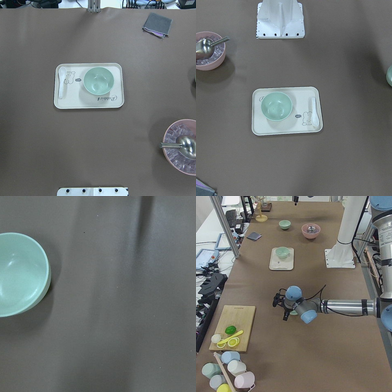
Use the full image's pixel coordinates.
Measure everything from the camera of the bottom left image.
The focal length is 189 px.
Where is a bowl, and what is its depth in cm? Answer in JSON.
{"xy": [16, 274], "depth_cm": 33.9}
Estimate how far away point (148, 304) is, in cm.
33.0
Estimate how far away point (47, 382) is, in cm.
30.6
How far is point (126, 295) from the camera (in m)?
0.334
